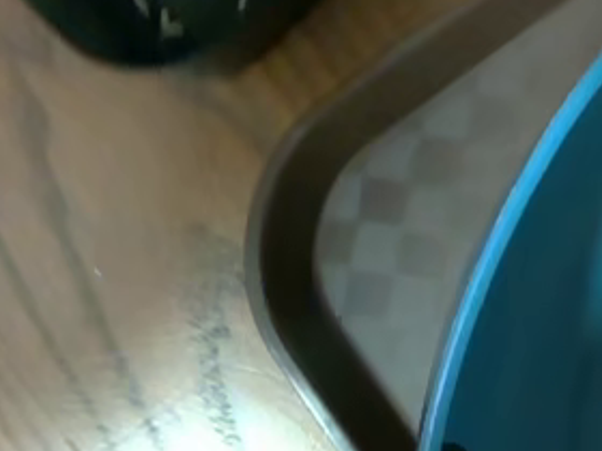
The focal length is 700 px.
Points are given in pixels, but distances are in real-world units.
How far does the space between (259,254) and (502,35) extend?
85 mm

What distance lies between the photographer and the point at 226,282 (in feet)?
0.638

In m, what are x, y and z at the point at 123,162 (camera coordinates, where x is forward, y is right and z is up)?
(0.202, -0.048, 0.017)

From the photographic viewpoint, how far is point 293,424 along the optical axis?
19.0cm

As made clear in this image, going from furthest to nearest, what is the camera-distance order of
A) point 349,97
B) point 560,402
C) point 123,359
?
point 123,359, point 349,97, point 560,402

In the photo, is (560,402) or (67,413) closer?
(560,402)

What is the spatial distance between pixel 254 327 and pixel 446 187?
6.4 centimetres

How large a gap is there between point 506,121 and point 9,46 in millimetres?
140

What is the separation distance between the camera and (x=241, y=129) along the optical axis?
19.3 centimetres

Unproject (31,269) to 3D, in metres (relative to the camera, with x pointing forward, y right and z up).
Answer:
(0.208, -0.075, -0.013)

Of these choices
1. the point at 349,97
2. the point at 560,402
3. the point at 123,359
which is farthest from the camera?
the point at 123,359

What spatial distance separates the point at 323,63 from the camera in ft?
0.617

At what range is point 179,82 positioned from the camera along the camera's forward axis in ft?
0.649

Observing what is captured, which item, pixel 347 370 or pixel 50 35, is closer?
pixel 347 370

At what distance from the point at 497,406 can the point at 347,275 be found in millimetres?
88

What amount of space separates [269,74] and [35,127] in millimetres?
69

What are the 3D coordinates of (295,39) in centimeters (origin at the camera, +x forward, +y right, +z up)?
(19.0, -0.1, 4.9)

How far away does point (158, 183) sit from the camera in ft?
0.654

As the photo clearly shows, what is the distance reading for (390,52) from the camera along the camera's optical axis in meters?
0.182

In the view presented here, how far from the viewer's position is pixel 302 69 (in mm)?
189

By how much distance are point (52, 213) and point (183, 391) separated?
6.2 centimetres

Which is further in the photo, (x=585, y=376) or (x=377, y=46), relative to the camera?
(x=377, y=46)

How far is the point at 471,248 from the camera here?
179 mm
